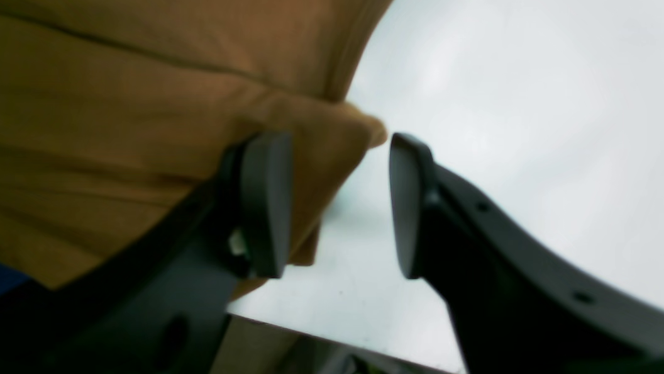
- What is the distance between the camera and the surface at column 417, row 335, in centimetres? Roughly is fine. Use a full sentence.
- Measured from the camera, the surface at column 417, row 335 is 21 centimetres away.
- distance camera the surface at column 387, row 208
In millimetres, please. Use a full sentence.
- The distance between the lens and the surface at column 387, row 208 is 186 millimetres.
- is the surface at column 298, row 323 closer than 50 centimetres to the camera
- yes
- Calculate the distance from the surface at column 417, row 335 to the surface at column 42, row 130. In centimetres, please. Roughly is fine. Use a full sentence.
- The estimated distance from the surface at column 42, row 130 to the surface at column 417, row 335 is 22 centimetres.
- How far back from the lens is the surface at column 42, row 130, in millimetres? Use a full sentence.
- Along the camera's viewing axis, the surface at column 42, row 130 is 153 millimetres out.
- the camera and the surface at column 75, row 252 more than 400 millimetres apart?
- no
